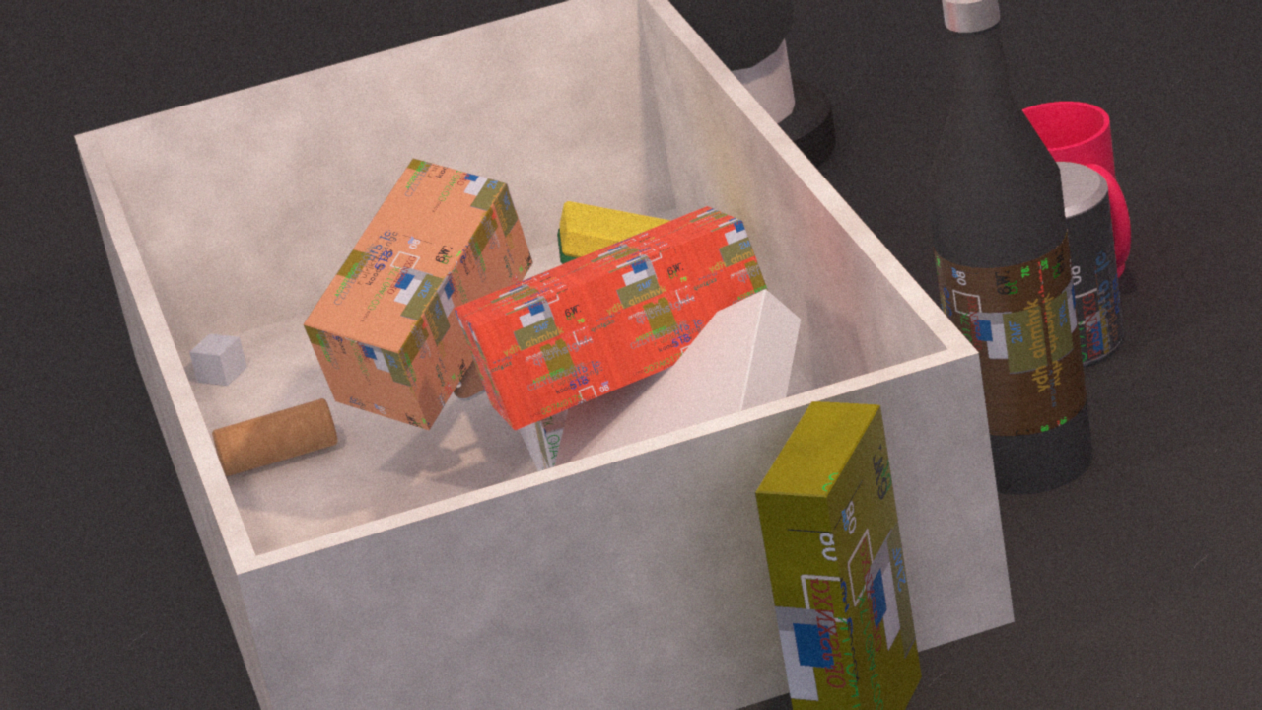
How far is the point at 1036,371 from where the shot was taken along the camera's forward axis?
186.2cm

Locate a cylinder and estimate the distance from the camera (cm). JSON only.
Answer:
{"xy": [275, 437], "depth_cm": 205.7}

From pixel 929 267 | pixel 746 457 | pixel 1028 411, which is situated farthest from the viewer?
pixel 929 267

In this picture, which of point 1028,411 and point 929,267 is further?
point 929,267

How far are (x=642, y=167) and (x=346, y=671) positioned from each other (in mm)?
676

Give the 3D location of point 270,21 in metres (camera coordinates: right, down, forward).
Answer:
(-0.300, -0.278, 2.732)

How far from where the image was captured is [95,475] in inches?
82.91

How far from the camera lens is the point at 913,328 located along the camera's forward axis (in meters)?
1.77

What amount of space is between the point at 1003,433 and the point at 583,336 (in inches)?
9.96

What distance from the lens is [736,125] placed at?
204.3 cm

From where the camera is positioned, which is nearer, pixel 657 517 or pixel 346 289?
pixel 657 517

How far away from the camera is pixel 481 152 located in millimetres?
2233

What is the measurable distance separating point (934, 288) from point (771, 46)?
0.23 metres

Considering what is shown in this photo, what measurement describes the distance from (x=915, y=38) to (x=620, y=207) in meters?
0.33

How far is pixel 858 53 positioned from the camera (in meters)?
2.48

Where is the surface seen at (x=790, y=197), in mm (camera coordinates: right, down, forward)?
(95, -94, 1961)

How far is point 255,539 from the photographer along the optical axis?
199.6 cm

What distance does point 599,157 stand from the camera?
2.26 meters
